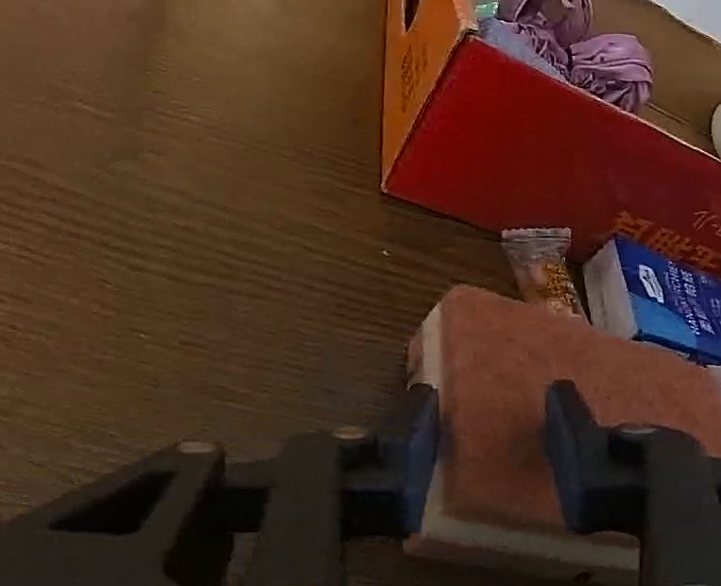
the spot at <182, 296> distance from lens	19 cm
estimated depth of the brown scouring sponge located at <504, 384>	16 cm
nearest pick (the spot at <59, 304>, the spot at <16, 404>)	the spot at <16, 404>
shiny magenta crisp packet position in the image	shiny magenta crisp packet not found
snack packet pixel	<548, 272>
